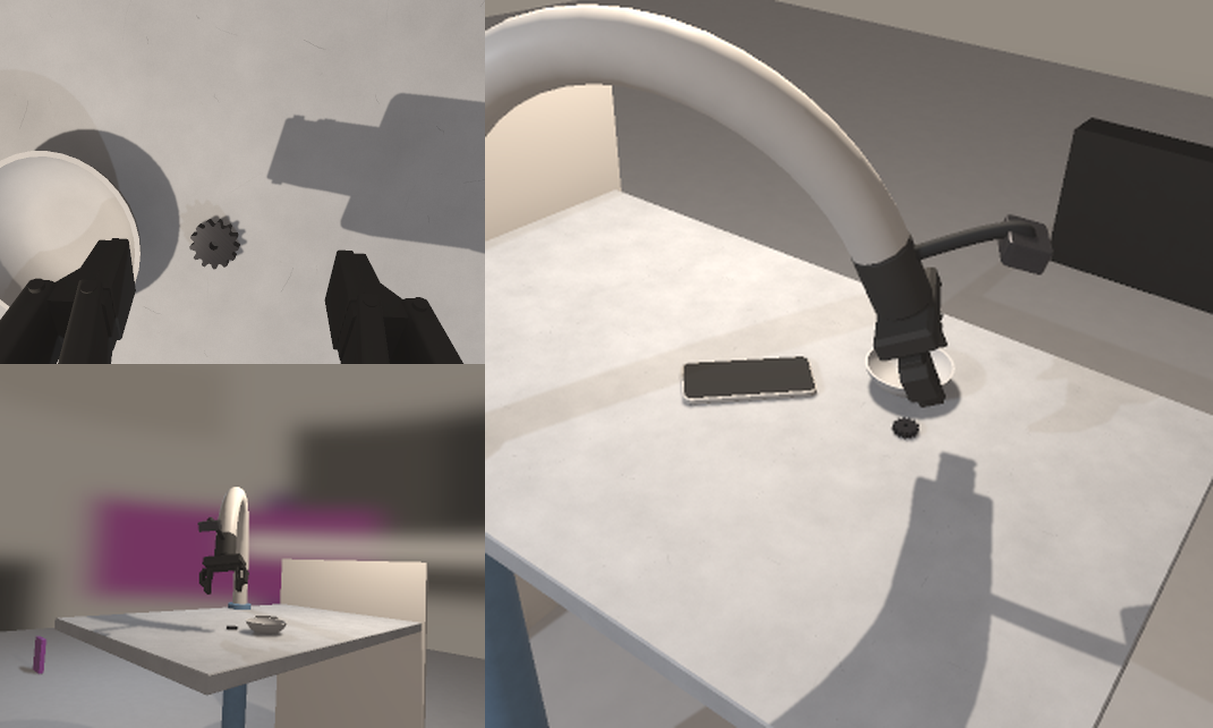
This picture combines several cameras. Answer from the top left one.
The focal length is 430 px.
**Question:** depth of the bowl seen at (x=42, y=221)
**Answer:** about 25.9 cm

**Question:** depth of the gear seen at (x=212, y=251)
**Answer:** about 24.3 cm

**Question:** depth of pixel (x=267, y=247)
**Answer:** about 24.7 cm

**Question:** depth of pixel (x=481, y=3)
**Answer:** about 21.3 cm

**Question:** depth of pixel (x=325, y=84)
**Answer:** about 22.9 cm

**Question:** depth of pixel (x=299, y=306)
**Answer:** about 24.9 cm

